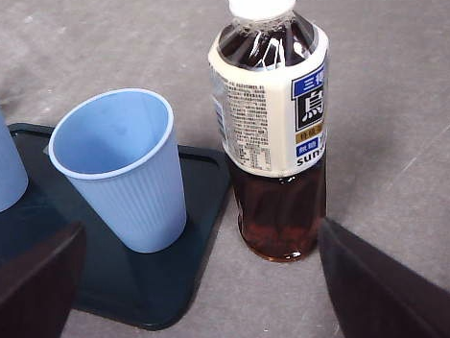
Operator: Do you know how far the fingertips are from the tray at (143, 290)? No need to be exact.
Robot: The distance from the fingertips to the tray is 209 millimeters.
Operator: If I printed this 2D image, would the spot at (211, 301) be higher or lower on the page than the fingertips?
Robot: In the 2D image, the spot at (211, 301) appears lower than the fingertips.
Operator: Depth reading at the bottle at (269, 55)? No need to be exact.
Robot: The picture puts the bottle at (269, 55) at a depth of 200 millimeters.
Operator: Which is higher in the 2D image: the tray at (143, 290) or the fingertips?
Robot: In the 2D image, the fingertips appear higher than the tray at (143, 290).
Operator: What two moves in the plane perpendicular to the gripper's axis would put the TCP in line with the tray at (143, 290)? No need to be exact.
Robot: To line the gripper up with the tray at (143, 290) in its own frame, it should move 42 millimeters to the left and 147 millimeters down.
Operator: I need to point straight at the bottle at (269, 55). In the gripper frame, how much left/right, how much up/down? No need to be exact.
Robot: The in-plane displacement from the gripper axis to the bottle at (269, 55) amounts to 30 millimeters to the right and 32 millimeters up.
